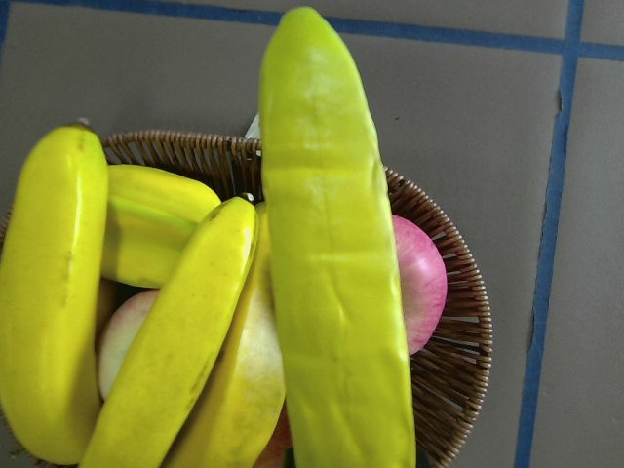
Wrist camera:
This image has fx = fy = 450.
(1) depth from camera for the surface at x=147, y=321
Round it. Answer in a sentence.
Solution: The distance from the camera to the surface at x=147, y=321 is 8 inches.
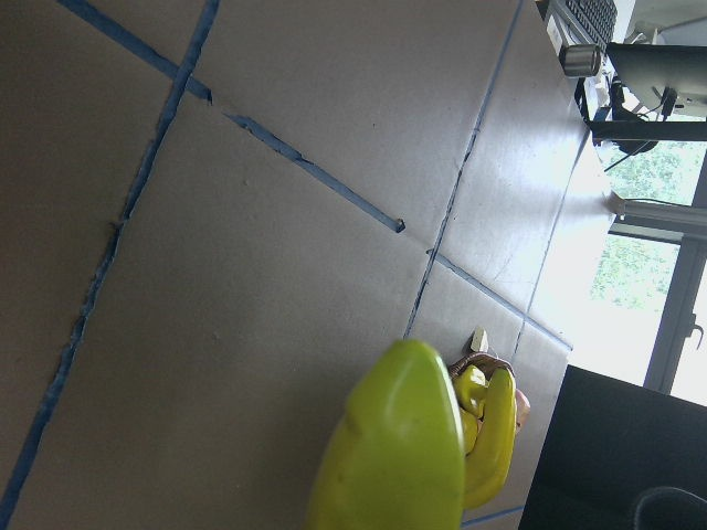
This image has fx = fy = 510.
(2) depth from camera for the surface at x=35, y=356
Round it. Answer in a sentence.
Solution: The distance from the camera to the surface at x=35, y=356 is 12 inches.
